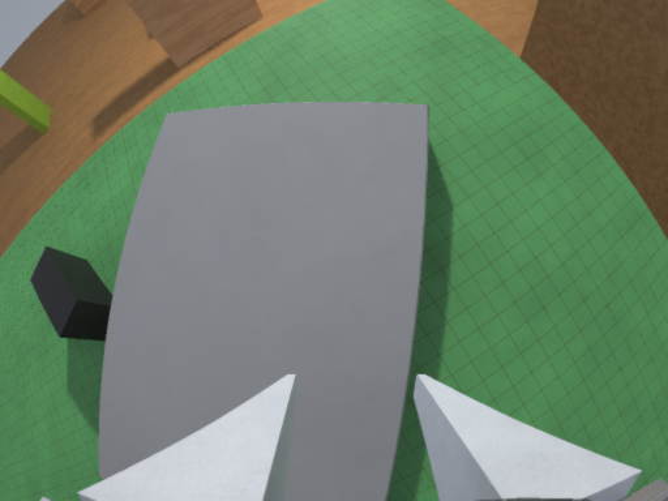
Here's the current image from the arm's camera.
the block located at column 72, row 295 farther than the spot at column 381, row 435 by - 30 mm.
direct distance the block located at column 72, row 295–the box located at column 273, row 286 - 125 mm.
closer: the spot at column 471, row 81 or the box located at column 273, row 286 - The box located at column 273, row 286.
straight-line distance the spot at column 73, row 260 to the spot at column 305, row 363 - 183 mm.
